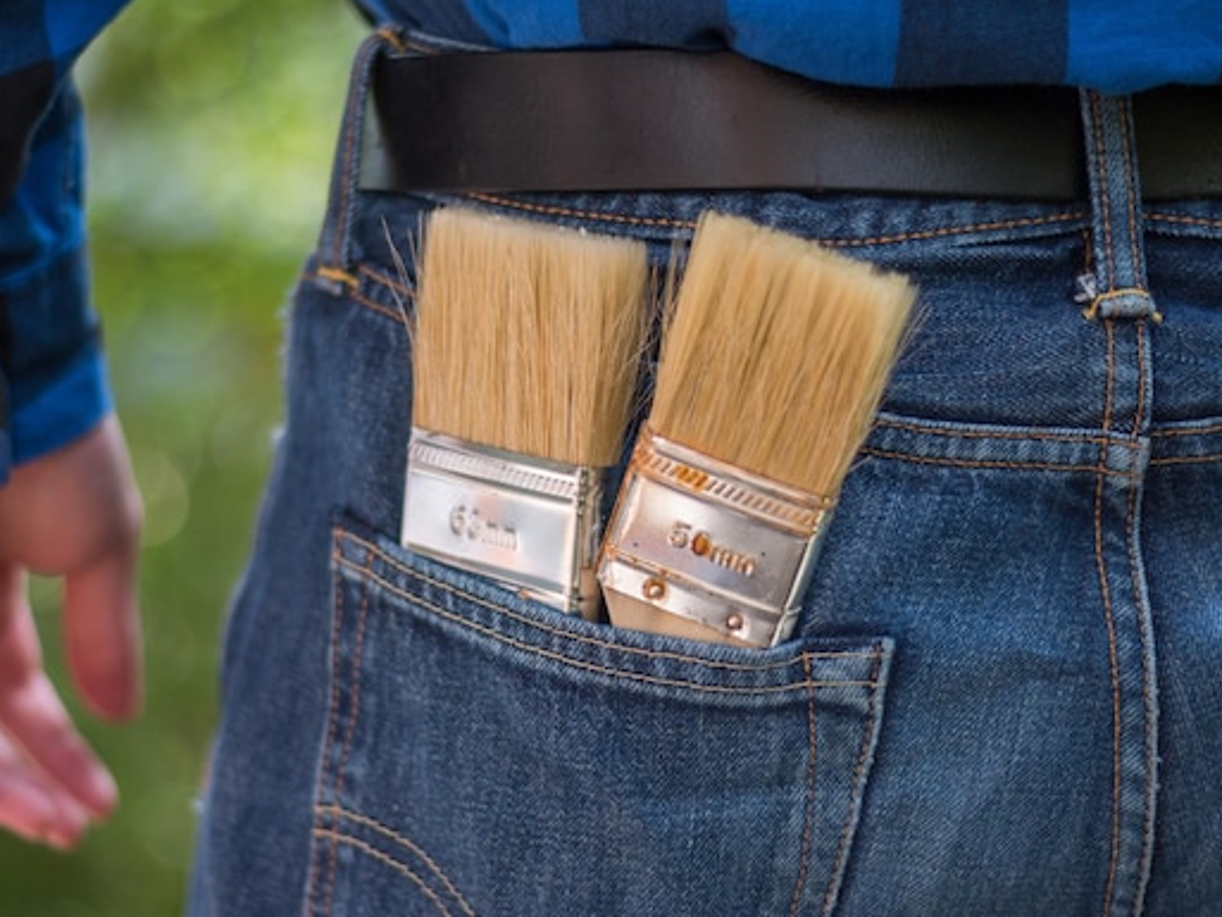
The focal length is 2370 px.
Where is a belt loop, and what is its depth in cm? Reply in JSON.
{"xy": [348, 167], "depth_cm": 66.4}
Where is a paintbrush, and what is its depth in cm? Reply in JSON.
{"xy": [746, 434], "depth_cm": 56.5}
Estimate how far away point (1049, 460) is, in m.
0.57
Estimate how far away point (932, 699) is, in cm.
57.0
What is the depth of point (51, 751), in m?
0.86
